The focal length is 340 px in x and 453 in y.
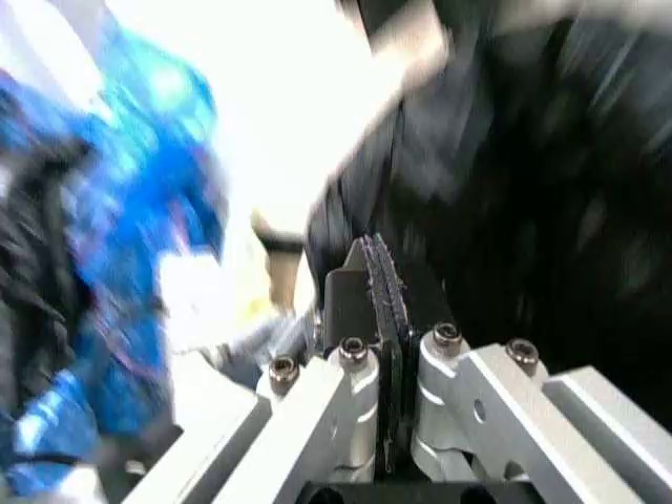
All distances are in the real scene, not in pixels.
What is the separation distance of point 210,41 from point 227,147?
0.168 m

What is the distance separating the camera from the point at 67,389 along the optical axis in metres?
0.528

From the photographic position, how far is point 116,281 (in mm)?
576

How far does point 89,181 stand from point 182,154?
151 millimetres

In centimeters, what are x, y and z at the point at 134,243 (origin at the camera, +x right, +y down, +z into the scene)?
(-33.0, -1.5, 57.1)

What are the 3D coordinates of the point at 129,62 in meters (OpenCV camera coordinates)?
(-0.348, -0.250, 0.583)

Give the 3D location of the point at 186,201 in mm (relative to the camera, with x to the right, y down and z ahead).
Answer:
(-264, -74, 621)

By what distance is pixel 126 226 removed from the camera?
0.561 meters

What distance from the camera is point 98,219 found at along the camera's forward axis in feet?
1.780

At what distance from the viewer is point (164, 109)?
1.892ft

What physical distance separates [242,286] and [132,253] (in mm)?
190

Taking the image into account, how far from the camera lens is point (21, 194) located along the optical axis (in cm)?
61.2

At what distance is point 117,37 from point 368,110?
0.455 metres

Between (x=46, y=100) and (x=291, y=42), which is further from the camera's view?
(x=46, y=100)

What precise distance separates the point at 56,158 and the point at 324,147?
0.523 meters

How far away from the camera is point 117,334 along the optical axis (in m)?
0.595

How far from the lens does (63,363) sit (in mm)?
598

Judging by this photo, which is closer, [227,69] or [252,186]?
[227,69]

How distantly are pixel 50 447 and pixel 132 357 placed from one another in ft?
0.468

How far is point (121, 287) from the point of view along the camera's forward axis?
581 mm

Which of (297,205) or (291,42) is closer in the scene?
(291,42)
